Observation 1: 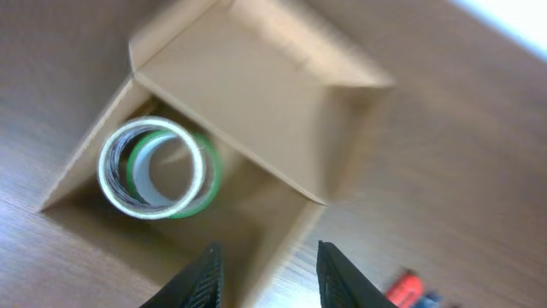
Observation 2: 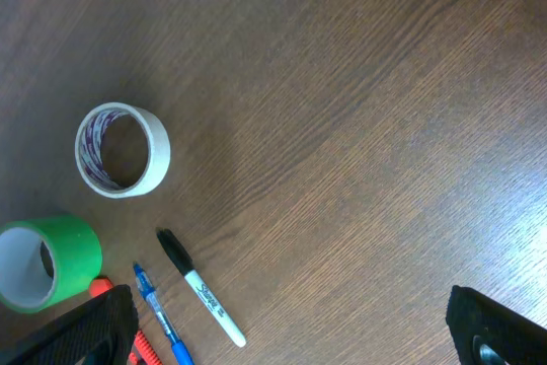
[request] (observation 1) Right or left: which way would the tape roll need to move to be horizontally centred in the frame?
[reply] Right
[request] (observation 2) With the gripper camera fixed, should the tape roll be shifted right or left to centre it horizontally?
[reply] Right
